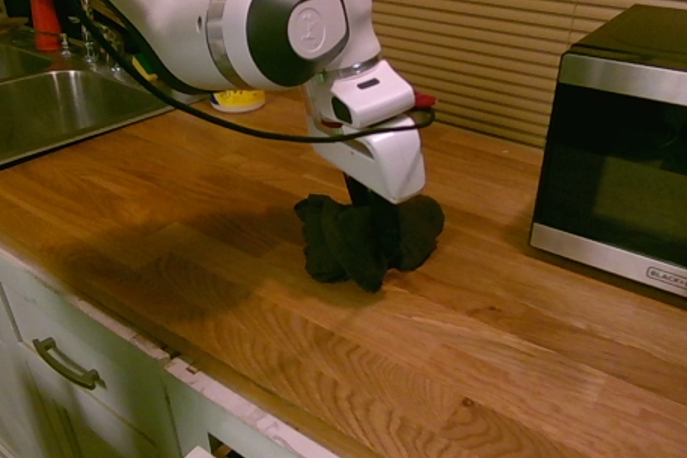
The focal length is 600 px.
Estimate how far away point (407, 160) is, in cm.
54.0
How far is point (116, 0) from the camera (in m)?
0.483
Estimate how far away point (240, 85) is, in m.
0.500
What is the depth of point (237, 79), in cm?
49.0
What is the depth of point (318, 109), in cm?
57.1
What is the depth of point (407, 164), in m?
0.541
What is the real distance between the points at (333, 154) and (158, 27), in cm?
22.6
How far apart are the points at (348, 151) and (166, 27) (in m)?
0.208
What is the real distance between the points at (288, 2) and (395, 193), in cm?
19.1
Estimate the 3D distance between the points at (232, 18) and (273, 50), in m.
0.039
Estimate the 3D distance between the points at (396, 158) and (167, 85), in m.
0.221
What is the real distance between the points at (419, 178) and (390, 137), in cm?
4.8
